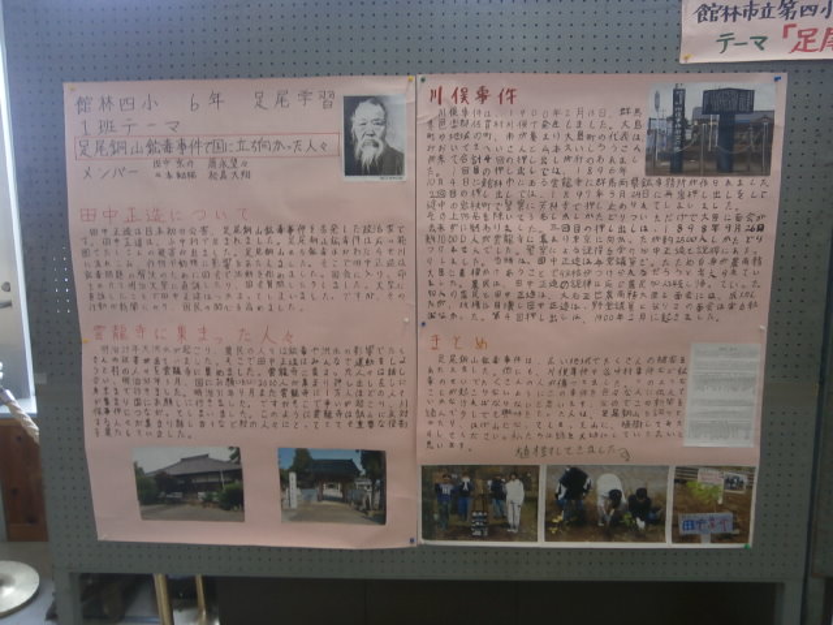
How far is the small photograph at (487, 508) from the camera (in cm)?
148.2
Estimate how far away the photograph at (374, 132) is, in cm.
138.3
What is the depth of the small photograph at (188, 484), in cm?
150.4
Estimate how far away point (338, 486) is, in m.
1.49
